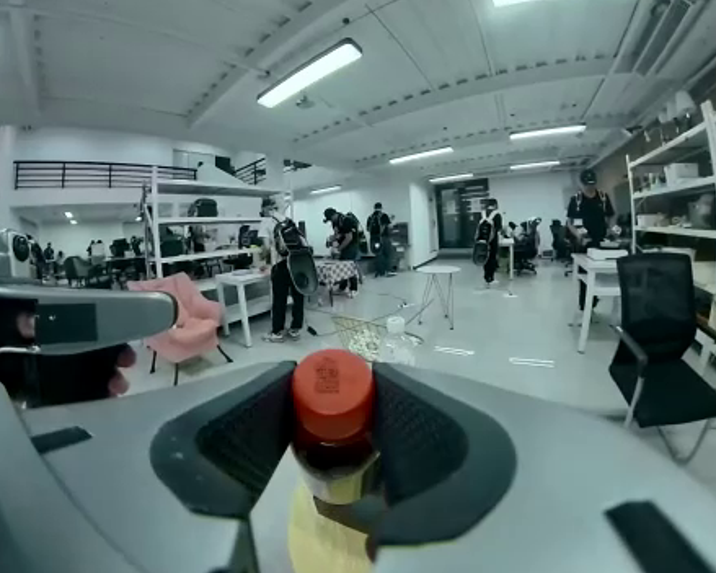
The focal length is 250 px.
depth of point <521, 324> approximately 2.68 metres
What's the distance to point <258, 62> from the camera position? approximately 1.51 metres
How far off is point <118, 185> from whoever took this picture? approximately 5.68 metres
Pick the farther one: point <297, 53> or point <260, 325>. point <260, 325>
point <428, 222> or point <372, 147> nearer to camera point <372, 147>
